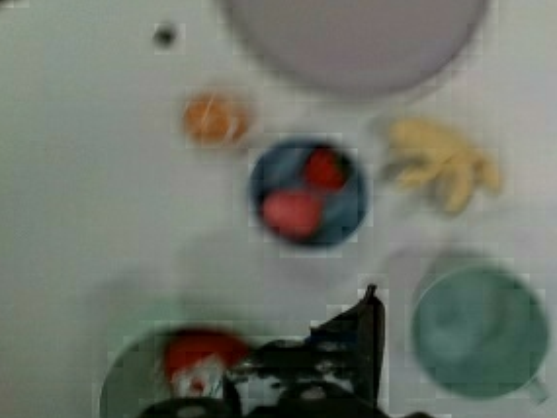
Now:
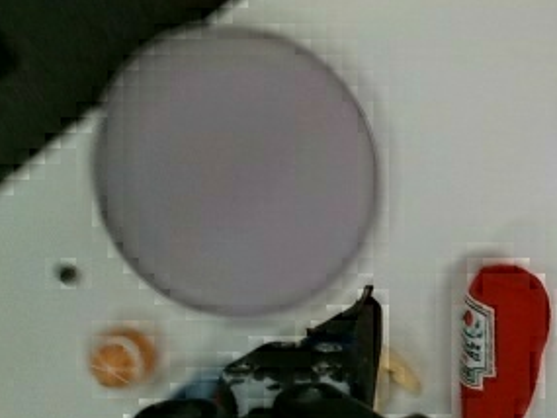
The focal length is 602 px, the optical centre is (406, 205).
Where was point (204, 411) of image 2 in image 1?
on the gripper
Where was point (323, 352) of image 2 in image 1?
on the gripper
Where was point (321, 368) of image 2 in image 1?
on the gripper
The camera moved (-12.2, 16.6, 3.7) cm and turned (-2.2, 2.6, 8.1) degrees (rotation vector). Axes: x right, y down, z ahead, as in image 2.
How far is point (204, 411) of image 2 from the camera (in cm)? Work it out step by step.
In image 1: it moves with the camera, so can't triangulate
Depth ≈ 9.6 cm
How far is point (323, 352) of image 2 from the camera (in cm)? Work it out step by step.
In image 1: it moves with the camera, so can't triangulate
Depth ≈ 12.2 cm
